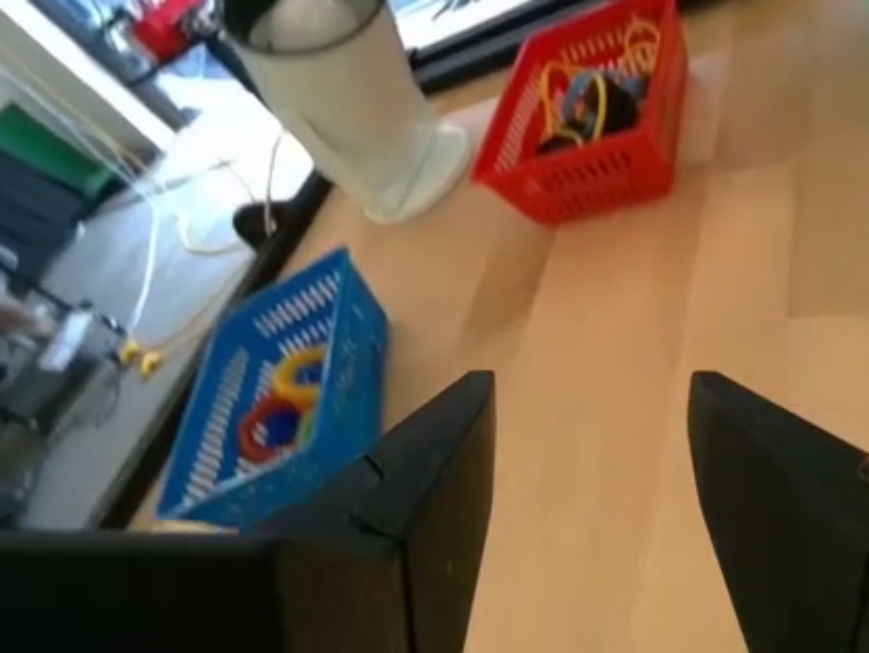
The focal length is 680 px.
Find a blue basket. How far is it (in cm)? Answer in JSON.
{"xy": [339, 310], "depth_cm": 37.9}
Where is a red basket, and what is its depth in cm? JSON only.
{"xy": [570, 184], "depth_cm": 37.8}
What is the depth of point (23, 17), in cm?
397.9
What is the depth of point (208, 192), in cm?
366.6
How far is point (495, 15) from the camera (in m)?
0.651
